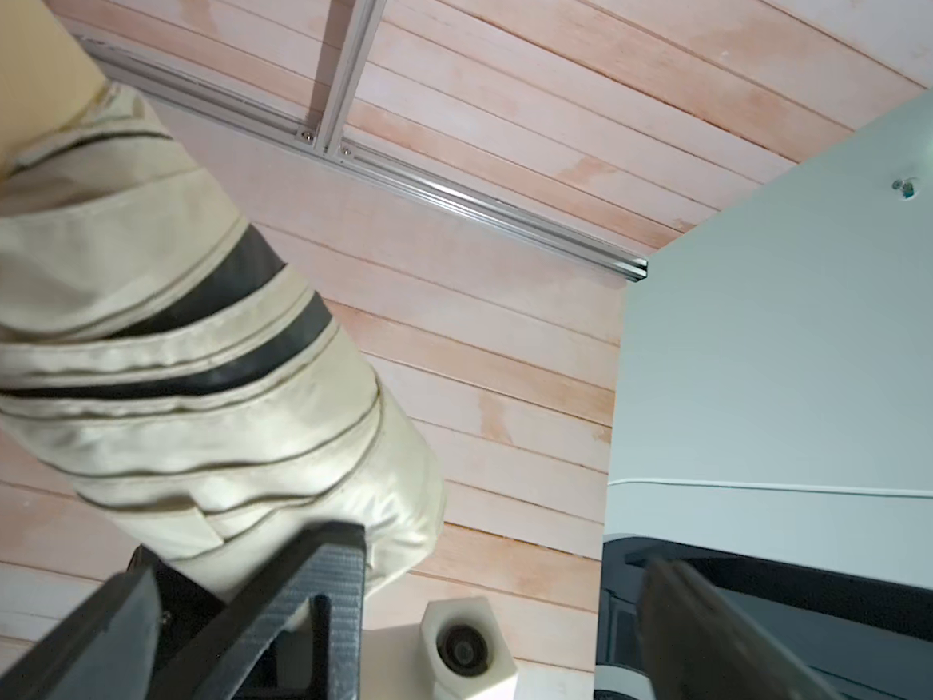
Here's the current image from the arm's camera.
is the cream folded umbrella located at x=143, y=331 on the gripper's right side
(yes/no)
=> No
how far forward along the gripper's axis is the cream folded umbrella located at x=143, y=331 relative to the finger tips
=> Something like 0.9 inches.
